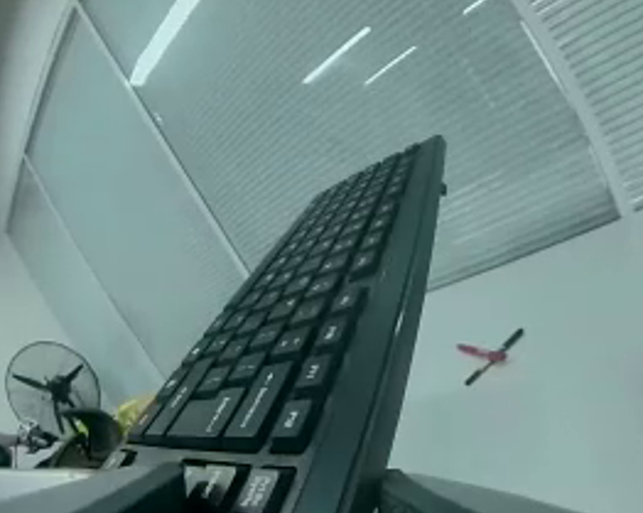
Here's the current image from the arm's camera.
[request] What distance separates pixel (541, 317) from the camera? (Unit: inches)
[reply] 22.4 inches
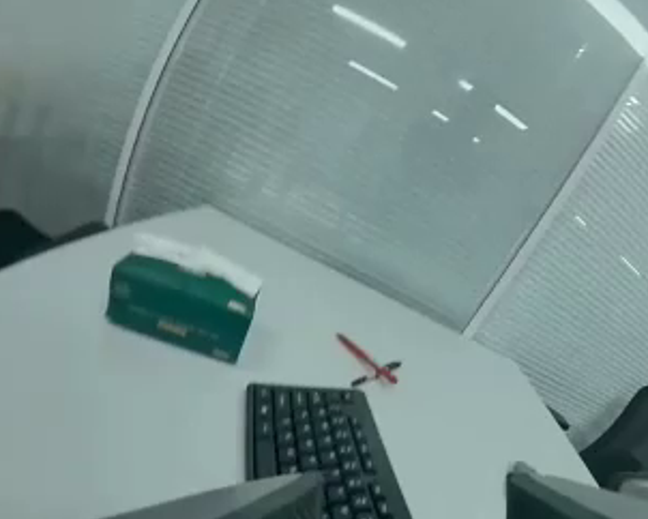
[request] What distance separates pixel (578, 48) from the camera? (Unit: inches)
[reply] 24.2 inches
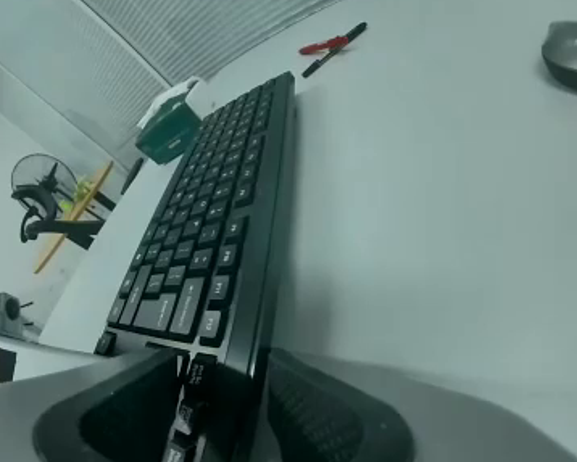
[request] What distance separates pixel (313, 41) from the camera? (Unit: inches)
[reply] 15.5 inches
